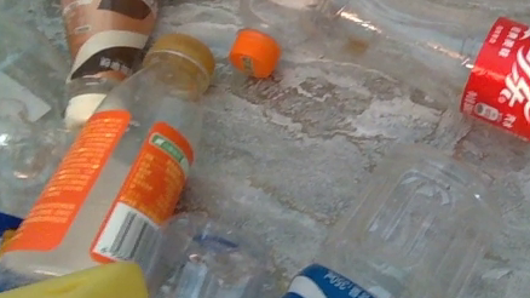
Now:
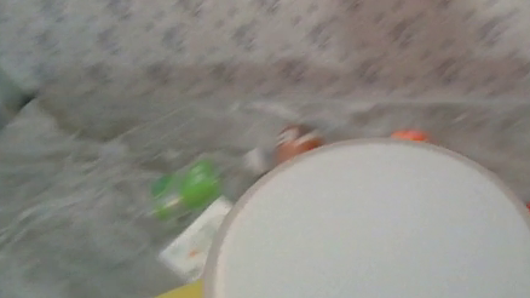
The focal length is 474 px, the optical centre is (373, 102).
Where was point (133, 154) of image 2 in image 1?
out of view
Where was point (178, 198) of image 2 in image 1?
out of view
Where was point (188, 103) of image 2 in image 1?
out of view
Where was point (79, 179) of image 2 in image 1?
out of view
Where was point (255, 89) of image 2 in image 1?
out of view
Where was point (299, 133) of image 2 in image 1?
out of view
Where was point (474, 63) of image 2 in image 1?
out of view
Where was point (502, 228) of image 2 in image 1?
out of view
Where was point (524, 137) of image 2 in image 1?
out of view
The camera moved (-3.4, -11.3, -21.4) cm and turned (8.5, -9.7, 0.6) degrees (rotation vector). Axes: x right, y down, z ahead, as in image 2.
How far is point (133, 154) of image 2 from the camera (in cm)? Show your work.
In image 1: out of view, so can't triangulate
Depth by eye ≈ 69.1 cm
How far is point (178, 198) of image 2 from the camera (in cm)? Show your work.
In image 1: out of view, so can't triangulate
Depth by eye ≈ 55.5 cm
